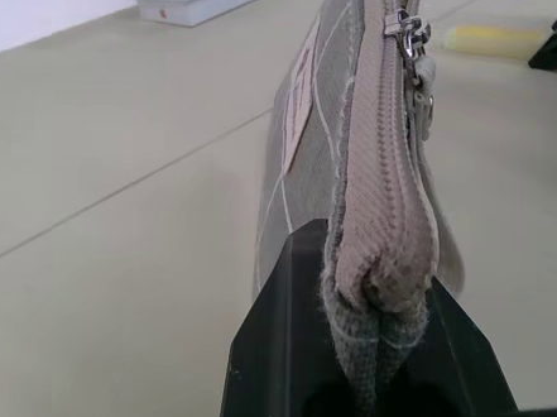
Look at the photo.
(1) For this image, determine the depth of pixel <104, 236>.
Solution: 10.3 inches.
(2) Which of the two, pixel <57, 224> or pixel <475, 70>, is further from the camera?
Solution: Pixel <475, 70>.
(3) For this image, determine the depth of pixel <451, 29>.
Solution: 14.8 inches.
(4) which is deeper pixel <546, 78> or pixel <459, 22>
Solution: Pixel <459, 22>.
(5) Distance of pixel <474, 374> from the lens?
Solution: 2.4 inches.
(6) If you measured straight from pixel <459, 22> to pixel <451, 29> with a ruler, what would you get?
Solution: 1.8 inches.
